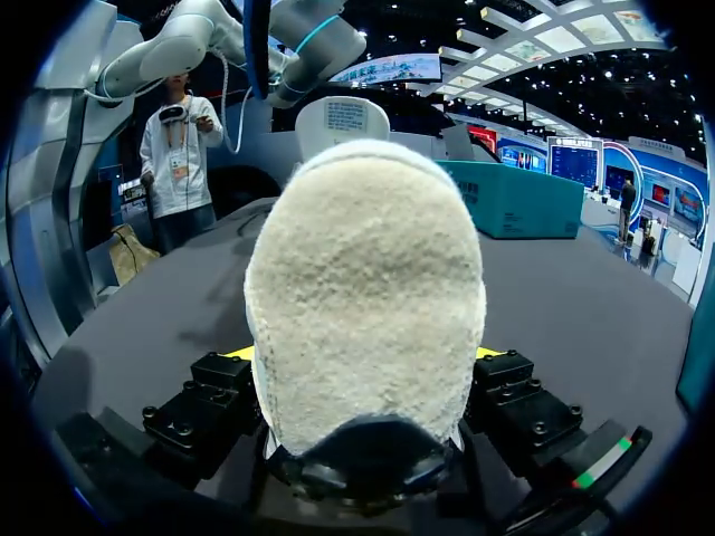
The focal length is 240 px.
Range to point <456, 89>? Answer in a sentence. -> It's about 487.4 cm away.
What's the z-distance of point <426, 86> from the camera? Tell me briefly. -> Maybe 495.9 cm.
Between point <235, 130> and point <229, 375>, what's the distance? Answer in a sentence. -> The distance is about 294.8 cm.
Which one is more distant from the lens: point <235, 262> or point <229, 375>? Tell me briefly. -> Probably point <235, 262>.
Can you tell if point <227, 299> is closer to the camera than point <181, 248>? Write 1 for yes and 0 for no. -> 1
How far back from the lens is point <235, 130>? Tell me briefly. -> Approximately 215.9 cm.
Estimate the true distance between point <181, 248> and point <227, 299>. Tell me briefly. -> Estimated: 26.1 cm.
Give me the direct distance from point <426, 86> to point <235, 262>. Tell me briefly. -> ~678.4 cm
